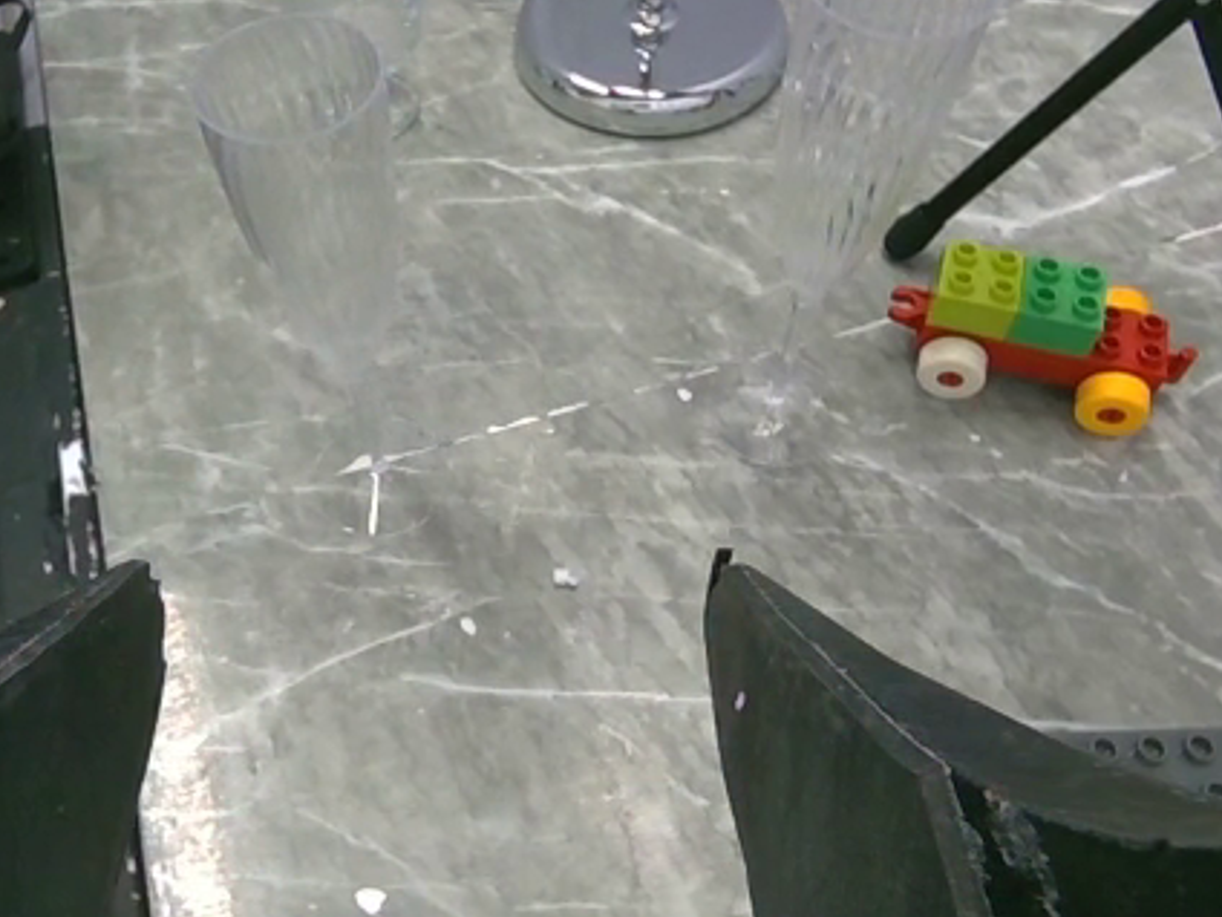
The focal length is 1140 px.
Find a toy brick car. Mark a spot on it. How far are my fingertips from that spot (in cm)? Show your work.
Where the fingertips would meet: at (430, 593), depth ≈ 14.9 cm
Toy brick car: at (1004, 312), depth ≈ 45.4 cm
Ahead = object depth - fingertip depth = 45.4 - 14.9 = 30.5 cm
Right of the fingertips ≈ 22.0 cm
Down from the fingertips ≈ -7.5 cm
Straight-line distance = √(ahead² + right² + down²) = √(30.5² + 22.0² + (-7.5)²) = 38.3 cm
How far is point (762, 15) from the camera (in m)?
0.608
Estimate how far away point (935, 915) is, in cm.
7.5
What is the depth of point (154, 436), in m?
0.497
